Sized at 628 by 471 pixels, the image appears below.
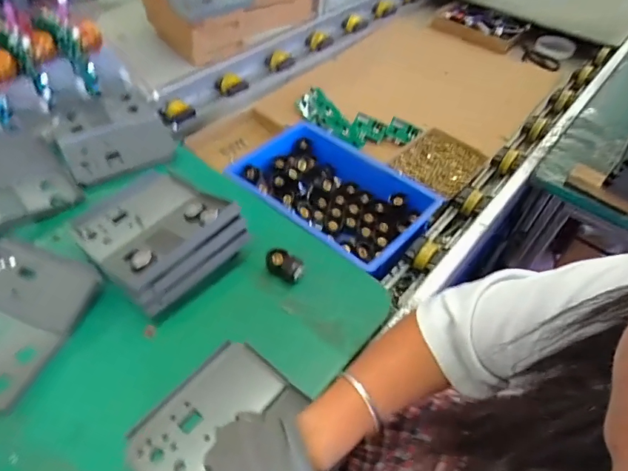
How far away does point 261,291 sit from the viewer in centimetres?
54.5

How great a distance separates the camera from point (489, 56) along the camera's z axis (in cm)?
122.9

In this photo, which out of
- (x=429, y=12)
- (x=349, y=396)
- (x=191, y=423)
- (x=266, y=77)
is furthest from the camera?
(x=429, y=12)

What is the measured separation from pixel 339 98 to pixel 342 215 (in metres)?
0.848

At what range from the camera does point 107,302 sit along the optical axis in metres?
0.510

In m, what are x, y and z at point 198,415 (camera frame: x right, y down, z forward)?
(-0.118, 0.183, 0.439)

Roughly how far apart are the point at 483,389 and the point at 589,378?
6.07 inches

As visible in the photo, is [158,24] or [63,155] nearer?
[63,155]

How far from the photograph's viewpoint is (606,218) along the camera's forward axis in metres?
0.714

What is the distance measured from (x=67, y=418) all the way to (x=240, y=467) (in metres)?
0.221

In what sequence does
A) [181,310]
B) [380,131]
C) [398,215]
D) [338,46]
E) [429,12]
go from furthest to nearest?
[429,12], [338,46], [380,131], [398,215], [181,310]

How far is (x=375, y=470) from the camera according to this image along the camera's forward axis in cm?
52.6

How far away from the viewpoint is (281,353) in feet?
1.659

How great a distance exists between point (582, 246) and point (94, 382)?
810 mm

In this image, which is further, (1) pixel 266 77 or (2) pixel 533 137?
(1) pixel 266 77

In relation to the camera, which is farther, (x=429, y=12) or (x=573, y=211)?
(x=429, y=12)

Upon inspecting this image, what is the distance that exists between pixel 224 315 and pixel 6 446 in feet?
0.793

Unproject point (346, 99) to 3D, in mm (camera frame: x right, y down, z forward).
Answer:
(111, -463, 1477)

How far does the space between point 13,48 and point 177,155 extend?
0.929 feet

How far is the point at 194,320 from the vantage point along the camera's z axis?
20.11 inches

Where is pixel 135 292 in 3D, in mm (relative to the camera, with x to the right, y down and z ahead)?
(-197, 63, 477)

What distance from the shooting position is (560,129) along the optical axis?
82.5cm

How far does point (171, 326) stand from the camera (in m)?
0.506
